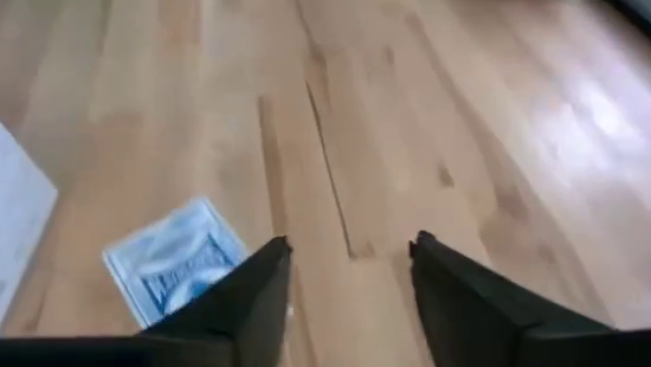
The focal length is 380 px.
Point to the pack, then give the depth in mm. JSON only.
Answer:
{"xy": [175, 263], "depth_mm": 209}

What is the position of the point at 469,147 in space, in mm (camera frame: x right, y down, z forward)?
(111, -28, 298)

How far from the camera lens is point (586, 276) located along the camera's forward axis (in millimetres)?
240

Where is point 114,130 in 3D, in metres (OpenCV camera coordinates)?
(-0.159, -0.040, 0.286)

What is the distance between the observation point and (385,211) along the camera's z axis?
0.851 feet

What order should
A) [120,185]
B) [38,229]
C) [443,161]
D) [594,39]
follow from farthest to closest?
1. [594,39]
2. [443,161]
3. [120,185]
4. [38,229]

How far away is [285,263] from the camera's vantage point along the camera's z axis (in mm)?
95

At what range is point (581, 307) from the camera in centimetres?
22.7

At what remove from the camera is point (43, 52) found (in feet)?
1.098

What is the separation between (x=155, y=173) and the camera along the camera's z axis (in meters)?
0.265

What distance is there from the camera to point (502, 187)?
27.7cm

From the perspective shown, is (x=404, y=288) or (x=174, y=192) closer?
(x=404, y=288)

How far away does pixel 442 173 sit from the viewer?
28.1 cm

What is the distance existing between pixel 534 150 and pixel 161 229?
27.4 centimetres

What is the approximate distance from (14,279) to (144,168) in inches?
3.88

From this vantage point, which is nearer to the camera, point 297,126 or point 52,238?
point 52,238

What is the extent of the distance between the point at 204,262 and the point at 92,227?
0.085m

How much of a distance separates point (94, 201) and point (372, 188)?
0.610 feet
